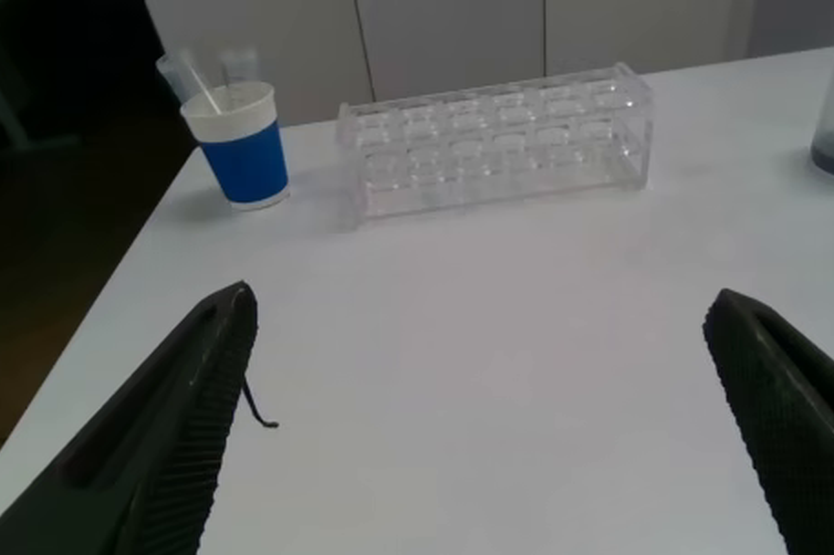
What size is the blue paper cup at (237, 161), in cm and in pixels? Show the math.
True size: about 10.0 cm
Endpoints: (225, 88), (245, 209)
Apparent size = sqrt((245 - 225)^2 + (209 - 88)^2) = 123 px
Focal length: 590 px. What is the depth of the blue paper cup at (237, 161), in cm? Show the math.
Depth = focal length * true size / apparent size = 590 * 10.0 / 123 = 48.0 cm
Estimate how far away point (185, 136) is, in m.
2.901
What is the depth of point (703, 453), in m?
0.281
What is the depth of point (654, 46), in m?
1.145
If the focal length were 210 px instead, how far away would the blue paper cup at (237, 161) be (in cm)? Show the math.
Depth = focal length * true size / apparent size = 210 * 10.0 / 123 = 17.1 cm
